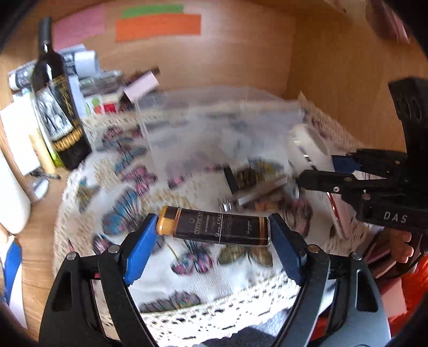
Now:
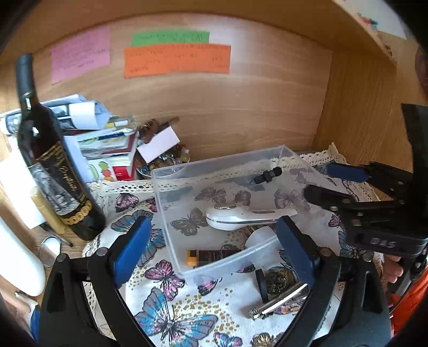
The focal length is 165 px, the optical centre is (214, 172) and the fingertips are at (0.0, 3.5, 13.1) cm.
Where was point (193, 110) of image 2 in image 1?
[171, 64]
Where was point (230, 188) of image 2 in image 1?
[203, 122]
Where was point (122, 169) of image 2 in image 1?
[111, 106]
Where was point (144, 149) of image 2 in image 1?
[129, 90]
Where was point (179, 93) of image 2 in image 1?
[159, 52]
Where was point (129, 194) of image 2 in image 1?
[114, 127]
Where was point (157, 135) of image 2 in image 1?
[140, 77]
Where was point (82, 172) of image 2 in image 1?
[78, 108]
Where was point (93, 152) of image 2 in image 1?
[90, 89]
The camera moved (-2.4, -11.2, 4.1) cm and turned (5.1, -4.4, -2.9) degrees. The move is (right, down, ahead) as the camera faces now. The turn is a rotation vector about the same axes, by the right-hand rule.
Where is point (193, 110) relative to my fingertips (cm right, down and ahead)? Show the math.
Same point in image 1: (171, 64)
Lens distortion: too large to triangulate
Depth: about 32.5 cm
Right of the camera: about -4.3 cm
Down from the camera: about -12.9 cm
From the fingertips = (right, down, depth) - fingertips = (-4.3, -12.9, 32.5) - (0.0, 3.5, 13.1) = (-4.3, -16.4, 19.4) cm
Between the fingers? no
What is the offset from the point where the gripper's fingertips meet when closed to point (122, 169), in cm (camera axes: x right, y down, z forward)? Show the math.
Same point in image 1: (111, 106)
Lens distortion: too large to triangulate
Depth: about 23.7 cm
Right of the camera: about -14.8 cm
Down from the camera: about -0.5 cm
From the fingertips = (right, down, depth) - fingertips = (-14.8, -0.5, 23.7) - (0.0, 3.5, 13.1) = (-14.8, -4.0, 10.6) cm
Between the fingers? no
